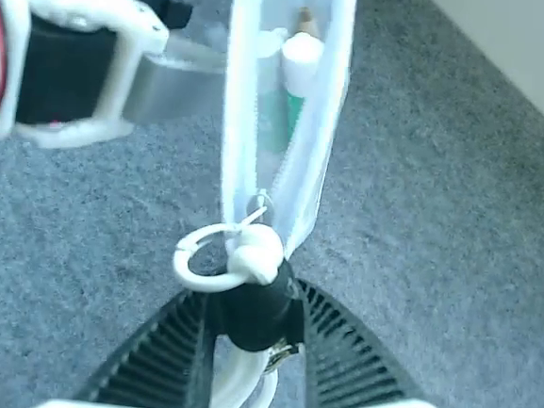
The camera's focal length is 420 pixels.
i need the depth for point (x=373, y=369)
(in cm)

8.4 cm

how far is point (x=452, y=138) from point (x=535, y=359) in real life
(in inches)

7.6 in

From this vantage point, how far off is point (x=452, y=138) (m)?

0.378 m

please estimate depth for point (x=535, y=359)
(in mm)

328 mm

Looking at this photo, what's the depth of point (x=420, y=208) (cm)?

34.9 cm

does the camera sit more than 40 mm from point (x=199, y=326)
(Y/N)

Y

